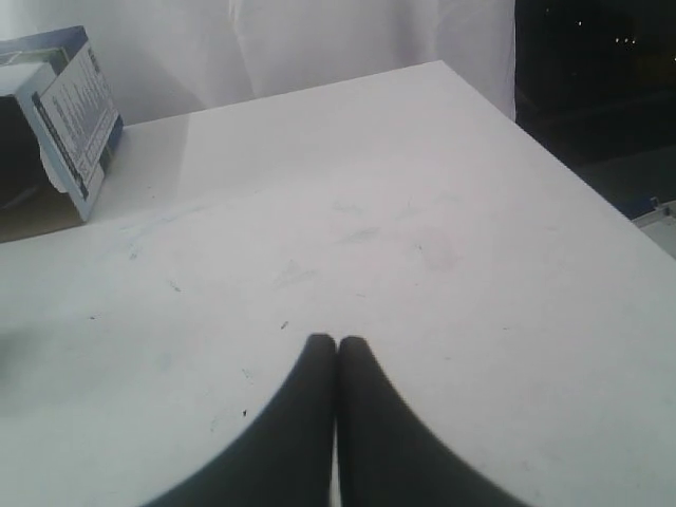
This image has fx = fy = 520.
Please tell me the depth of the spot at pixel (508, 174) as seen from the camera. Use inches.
17.9 in
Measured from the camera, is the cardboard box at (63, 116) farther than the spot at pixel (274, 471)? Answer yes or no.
Yes
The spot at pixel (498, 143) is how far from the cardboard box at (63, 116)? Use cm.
42.0 cm
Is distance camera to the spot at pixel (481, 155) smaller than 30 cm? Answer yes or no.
No
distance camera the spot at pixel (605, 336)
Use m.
0.300 m
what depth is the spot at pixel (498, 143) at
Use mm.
501 mm
